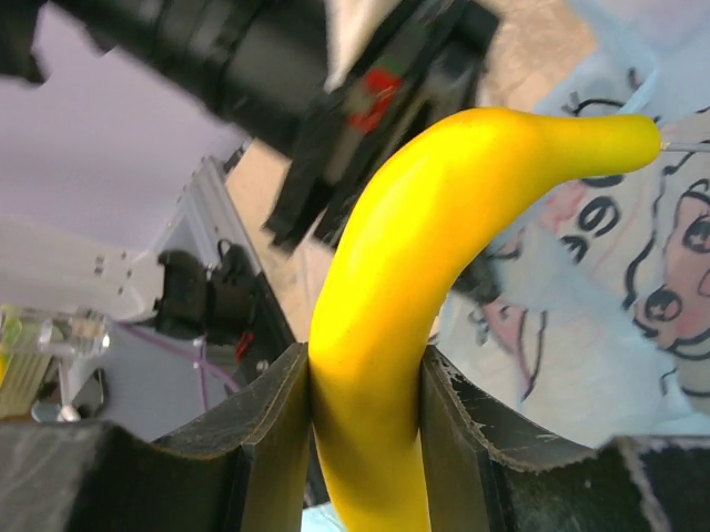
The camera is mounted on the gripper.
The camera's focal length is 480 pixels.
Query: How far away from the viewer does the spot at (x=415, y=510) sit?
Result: Approximately 12.7 centimeters.
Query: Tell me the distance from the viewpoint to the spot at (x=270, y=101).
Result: Approximately 16.1 centimeters.
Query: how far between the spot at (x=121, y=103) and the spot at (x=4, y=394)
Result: Approximately 87.8 centimeters.
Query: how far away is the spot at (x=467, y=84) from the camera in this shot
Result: Approximately 14.5 centimeters.
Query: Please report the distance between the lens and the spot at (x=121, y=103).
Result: Approximately 66.1 centimeters.
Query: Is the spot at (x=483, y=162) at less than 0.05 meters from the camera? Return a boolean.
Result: False
